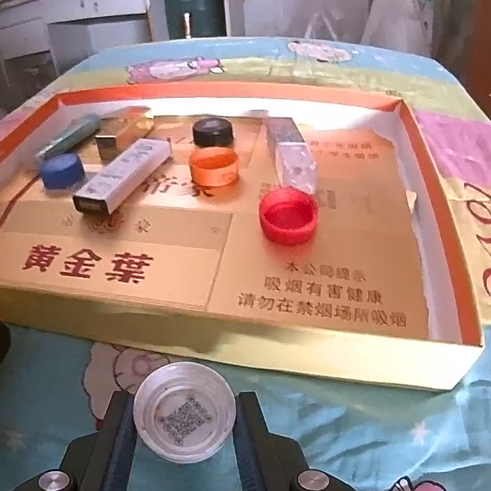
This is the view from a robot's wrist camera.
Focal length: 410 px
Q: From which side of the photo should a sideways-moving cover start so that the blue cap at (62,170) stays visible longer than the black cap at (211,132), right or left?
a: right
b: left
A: a
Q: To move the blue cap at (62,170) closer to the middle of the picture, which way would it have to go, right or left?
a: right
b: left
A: a
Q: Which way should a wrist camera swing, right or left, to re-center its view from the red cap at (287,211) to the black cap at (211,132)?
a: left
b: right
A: a
